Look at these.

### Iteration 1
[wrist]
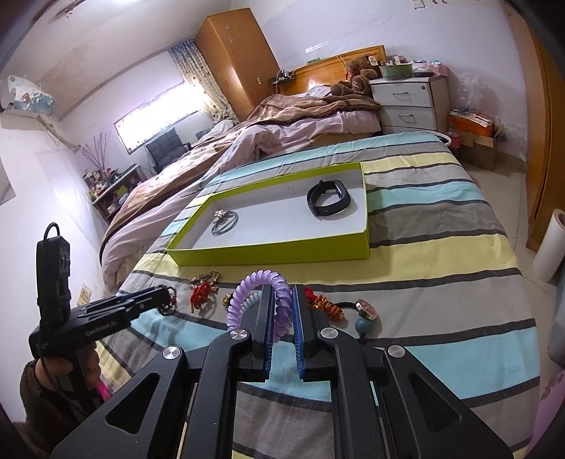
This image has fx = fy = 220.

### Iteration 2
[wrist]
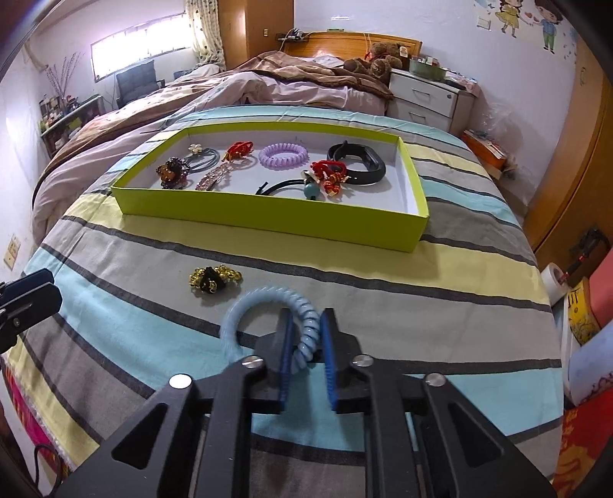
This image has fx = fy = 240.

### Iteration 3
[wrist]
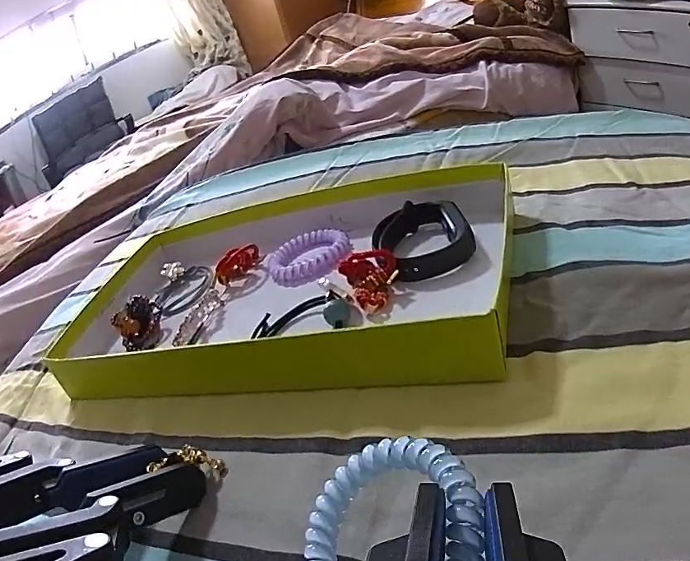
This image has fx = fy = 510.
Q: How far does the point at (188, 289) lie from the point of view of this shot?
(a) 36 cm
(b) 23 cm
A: (a) 36 cm
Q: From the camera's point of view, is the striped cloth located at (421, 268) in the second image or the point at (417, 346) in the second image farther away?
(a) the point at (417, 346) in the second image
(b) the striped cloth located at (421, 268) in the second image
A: (b) the striped cloth located at (421, 268) in the second image
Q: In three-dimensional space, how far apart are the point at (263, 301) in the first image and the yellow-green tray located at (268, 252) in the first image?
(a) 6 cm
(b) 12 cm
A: (b) 12 cm
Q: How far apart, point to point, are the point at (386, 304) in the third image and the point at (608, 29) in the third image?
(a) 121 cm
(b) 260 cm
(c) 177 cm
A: (a) 121 cm
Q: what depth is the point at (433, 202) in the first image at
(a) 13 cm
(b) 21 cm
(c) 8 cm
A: (b) 21 cm
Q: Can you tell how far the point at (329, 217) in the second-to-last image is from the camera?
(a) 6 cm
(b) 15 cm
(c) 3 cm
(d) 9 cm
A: (b) 15 cm
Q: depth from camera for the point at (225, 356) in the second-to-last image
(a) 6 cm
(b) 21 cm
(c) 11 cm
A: (c) 11 cm
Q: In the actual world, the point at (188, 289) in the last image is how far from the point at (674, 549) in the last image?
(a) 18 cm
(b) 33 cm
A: (b) 33 cm
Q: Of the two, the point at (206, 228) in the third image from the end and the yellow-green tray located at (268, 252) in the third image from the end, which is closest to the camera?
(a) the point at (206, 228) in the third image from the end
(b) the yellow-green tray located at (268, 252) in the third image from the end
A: (b) the yellow-green tray located at (268, 252) in the third image from the end
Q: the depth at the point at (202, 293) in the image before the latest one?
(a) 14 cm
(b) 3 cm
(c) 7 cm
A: (a) 14 cm
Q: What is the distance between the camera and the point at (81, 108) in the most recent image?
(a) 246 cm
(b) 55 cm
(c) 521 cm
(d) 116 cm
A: (a) 246 cm
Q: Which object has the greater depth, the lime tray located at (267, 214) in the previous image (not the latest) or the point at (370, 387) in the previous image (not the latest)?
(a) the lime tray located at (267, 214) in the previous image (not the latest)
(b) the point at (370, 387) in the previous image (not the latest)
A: (a) the lime tray located at (267, 214) in the previous image (not the latest)
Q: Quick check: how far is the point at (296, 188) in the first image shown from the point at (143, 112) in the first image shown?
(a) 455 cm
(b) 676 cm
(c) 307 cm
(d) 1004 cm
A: (c) 307 cm
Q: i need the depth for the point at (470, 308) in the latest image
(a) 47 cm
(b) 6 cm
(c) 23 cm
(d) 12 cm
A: (c) 23 cm
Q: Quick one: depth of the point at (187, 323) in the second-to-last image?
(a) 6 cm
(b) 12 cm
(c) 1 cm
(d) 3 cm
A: (b) 12 cm
